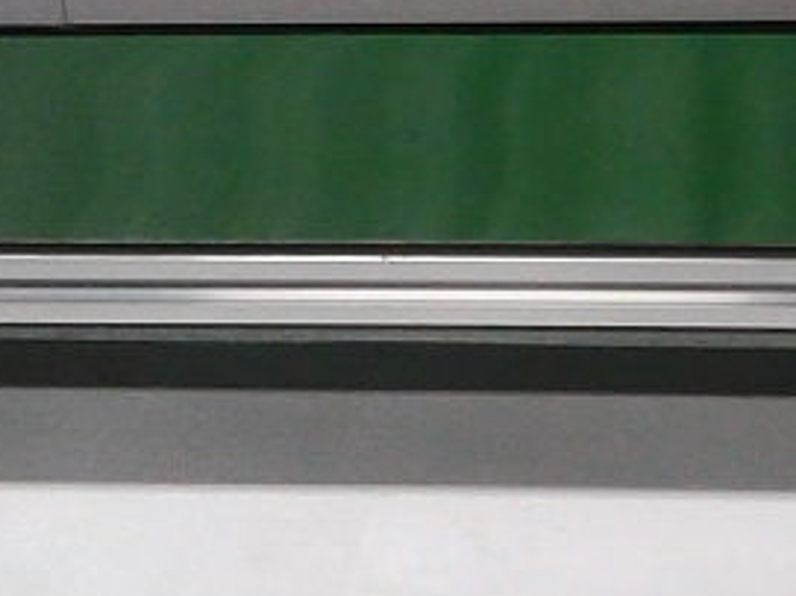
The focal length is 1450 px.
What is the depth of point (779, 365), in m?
0.429
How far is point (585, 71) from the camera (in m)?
0.461
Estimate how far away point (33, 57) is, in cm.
47.9
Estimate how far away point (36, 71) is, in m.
0.468
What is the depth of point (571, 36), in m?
0.483
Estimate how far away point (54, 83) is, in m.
0.460
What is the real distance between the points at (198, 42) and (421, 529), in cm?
20.1
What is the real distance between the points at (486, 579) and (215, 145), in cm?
14.8
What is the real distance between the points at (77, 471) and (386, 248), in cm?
11.0
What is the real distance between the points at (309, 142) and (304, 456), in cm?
9.1
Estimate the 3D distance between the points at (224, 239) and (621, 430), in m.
0.121
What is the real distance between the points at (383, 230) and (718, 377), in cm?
11.5
